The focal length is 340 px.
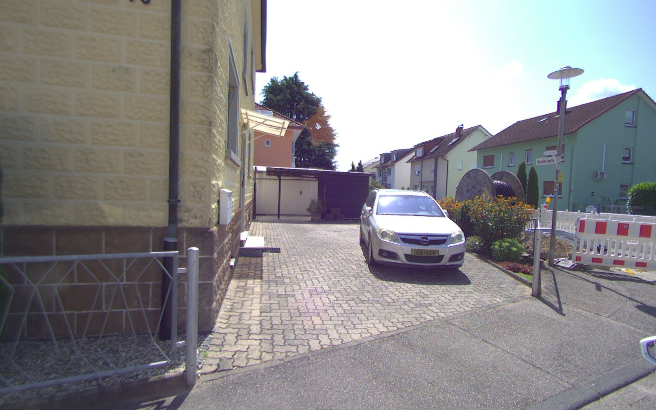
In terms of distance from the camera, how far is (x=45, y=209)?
2.93 meters

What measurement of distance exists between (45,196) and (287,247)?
5.25m

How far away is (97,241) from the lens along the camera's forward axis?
298 centimetres

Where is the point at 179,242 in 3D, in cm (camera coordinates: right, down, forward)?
(-140, 31, 311)

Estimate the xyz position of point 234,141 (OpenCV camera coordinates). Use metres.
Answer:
(-1.80, -1.18, 6.30)

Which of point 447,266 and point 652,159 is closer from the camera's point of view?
point 447,266

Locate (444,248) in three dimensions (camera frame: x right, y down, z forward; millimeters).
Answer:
(1955, 682, 5756)

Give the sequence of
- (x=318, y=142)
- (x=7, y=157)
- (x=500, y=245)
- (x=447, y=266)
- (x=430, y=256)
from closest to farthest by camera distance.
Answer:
1. (x=7, y=157)
2. (x=430, y=256)
3. (x=447, y=266)
4. (x=500, y=245)
5. (x=318, y=142)

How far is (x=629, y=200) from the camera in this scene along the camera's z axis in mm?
18144

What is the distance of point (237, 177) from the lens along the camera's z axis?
22.6ft

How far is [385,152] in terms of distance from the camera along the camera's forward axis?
66317mm

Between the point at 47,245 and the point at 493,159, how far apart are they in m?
36.4

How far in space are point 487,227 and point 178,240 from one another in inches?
277

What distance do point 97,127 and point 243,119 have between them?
4.79 metres

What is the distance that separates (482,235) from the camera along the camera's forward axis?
317 inches

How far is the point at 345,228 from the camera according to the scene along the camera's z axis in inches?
488

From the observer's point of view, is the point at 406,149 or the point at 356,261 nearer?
the point at 356,261

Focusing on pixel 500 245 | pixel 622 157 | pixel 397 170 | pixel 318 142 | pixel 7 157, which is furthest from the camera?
pixel 397 170

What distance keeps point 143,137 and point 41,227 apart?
112 cm

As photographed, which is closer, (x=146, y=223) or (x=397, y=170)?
(x=146, y=223)

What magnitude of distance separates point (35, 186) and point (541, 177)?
3224 cm

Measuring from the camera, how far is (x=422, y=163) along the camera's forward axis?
48971 mm

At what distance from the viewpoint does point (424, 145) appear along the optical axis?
165 feet
